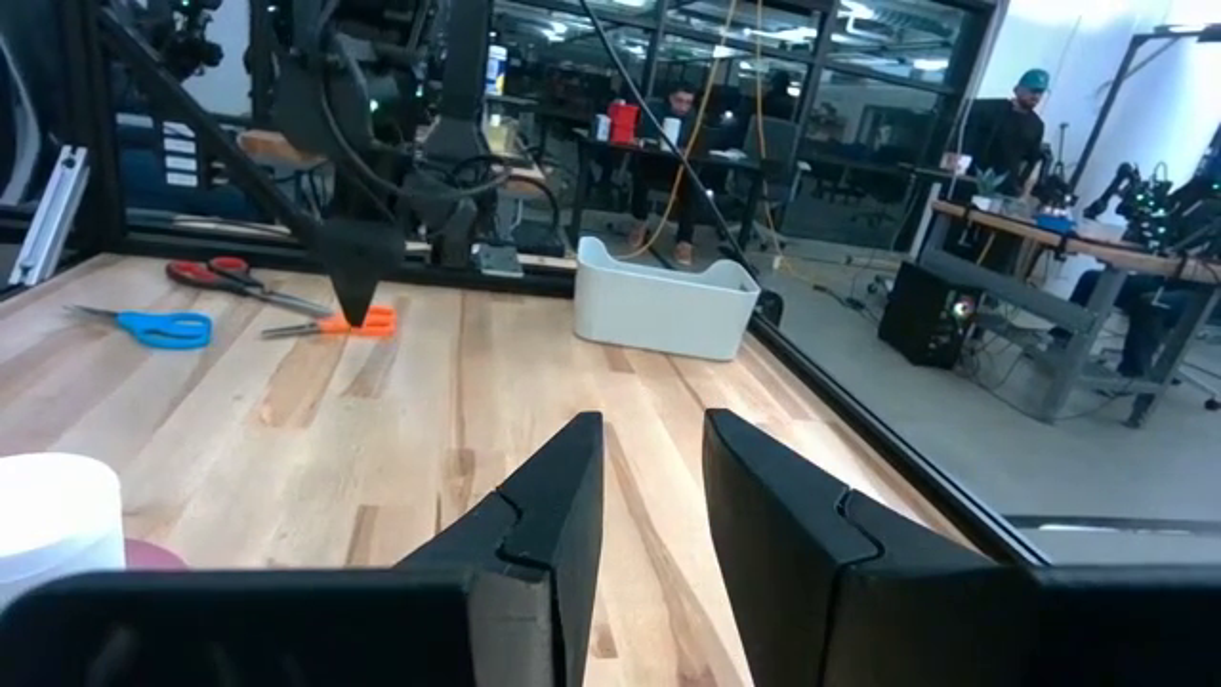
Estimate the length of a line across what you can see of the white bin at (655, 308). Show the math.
Physical size: about 18.3 cm
Edges: (575, 286), (750, 316)
Size in the image = sqrt((750 - 575)^2 + (316 - 286)^2) = 178 px
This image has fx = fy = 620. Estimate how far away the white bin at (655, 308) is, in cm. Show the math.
Distance from the camera = focal length * physical size / size in the image = 620 * 18.3 / 178 = 63.7 cm
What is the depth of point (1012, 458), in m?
2.58
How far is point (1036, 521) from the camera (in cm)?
215.0
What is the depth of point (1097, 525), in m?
2.19
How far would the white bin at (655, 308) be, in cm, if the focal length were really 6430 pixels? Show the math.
Distance from the camera = focal length * physical size / size in the image = 6430 * 18.3 / 178 = 661.1 cm
